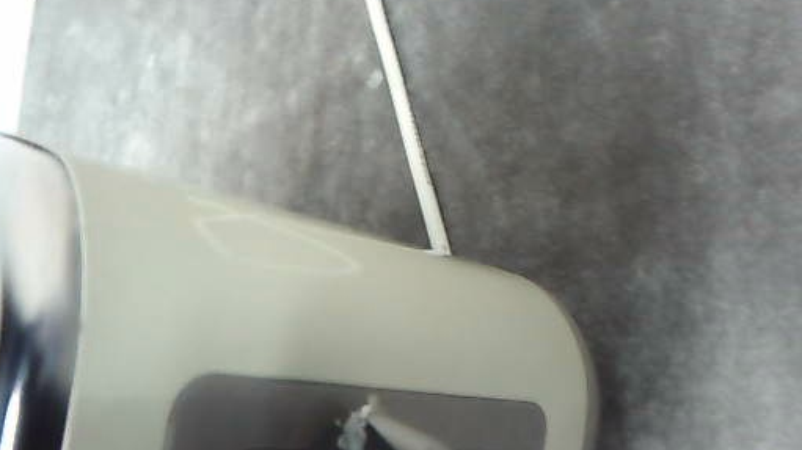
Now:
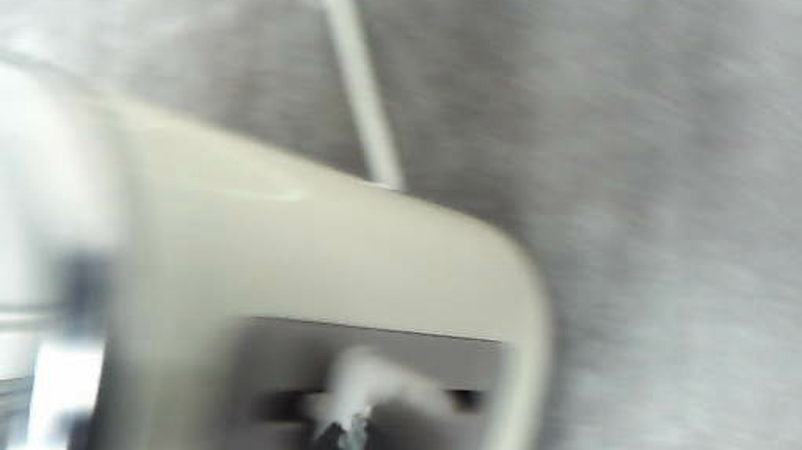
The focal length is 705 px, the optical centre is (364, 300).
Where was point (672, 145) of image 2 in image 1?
[726, 186]
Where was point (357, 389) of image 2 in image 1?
out of view
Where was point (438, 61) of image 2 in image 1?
[486, 123]
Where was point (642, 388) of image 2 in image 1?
out of view
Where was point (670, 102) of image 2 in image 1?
[721, 142]
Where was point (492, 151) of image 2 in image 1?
[539, 206]
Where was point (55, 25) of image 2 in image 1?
[157, 125]
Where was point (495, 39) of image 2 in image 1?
[540, 97]
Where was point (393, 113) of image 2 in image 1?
[444, 177]
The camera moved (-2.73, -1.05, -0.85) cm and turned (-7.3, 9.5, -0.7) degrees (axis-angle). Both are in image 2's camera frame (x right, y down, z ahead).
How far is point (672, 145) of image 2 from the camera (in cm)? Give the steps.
Match in image 1: (726, 186)
Lens distortion: small
Corrected for the turn = (726, 186) rotated by (7.3, -9.5, 0.7) degrees = (598, 106)
Shift in x = 598 − 672 = -74 px
Pixels from centre = 598 − 364 = 234 px
Depth = (focal length × move right − pixels from centre × move ahead) / shift = (705 × (-2.73) − 234 × (-0.85)) / (-74) = (-1924.65 − (-198.9)) / (-74) = -1725.75 / (-74) = 23.3 cm
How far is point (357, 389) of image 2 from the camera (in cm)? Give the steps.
Match in image 1: out of view, so can't triangulate
Depth by eye ≈ 15.4 cm
